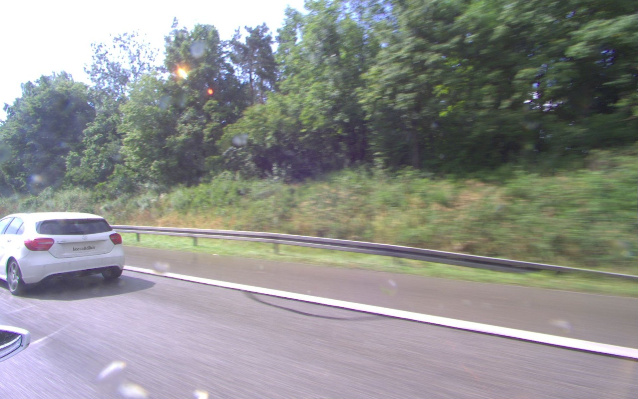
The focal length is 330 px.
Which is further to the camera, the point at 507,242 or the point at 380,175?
the point at 380,175

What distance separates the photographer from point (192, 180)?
24.0 meters

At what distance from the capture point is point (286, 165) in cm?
2030

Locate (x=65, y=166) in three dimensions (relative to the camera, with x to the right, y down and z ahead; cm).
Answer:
(-2779, -414, 3576)

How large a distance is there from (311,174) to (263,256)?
420 inches

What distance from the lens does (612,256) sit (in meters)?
8.03

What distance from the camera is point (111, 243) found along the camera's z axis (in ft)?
20.2

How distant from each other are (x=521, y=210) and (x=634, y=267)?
9.29 feet

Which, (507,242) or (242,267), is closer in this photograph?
(242,267)

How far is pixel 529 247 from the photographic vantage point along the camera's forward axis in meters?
9.07

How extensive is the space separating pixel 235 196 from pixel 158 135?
33.0ft

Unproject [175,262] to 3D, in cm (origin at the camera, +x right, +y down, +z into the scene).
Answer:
(-414, 157, 940)

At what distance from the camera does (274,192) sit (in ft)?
59.1

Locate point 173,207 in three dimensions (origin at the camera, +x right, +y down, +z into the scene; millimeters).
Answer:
(-9202, 109, 20593)

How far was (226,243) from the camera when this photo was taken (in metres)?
14.3

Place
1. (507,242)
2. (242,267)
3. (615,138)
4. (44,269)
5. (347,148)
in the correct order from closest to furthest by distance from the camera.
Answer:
(44,269) → (242,267) → (507,242) → (615,138) → (347,148)

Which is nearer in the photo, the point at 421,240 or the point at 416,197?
the point at 421,240

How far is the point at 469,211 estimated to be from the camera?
10.7 meters

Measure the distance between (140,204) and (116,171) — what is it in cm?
585

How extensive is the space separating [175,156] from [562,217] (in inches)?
906

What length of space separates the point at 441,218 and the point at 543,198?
3063 millimetres

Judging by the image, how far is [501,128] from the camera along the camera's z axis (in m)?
12.3

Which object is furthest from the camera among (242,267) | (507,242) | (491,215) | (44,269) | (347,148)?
(347,148)
